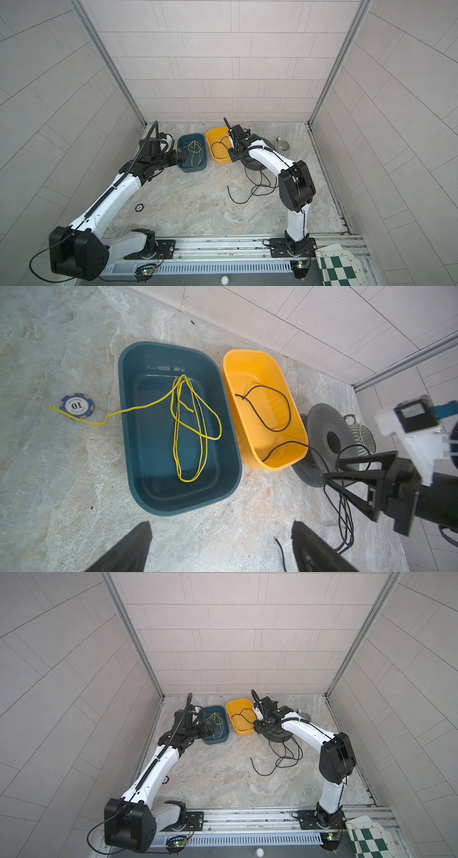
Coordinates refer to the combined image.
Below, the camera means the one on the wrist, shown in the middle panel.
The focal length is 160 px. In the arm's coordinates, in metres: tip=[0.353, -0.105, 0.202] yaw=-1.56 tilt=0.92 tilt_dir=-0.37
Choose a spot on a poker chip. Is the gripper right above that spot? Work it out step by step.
Poker chip: pixel (76, 405)
Where the gripper would land: (175, 516)
Offset right in the image ≈ -0.147 m
Offset up in the image ≈ 0.144 m
Image right, in the arm's axes = (cos(yaw), sin(yaw)) = (cos(-1.56), sin(-1.56)) = (0.011, -1.000)
Image up, in the arm's axes = (-sin(yaw), cos(yaw)) = (1.000, 0.011)
Move = offset right * image right + offset up * image up = -0.147 * (0.011, -1.000) + 0.144 * (1.000, 0.011) = (0.142, 0.149) m
Goal = tip + move = (0.353, -0.105) + (0.142, 0.149) = (0.495, 0.044) m
Length of the move = sqrt(0.142^2 + 0.149^2) = 0.206 m
Lined up (within 0.02 m)? 0.206 >= 0.02, so no
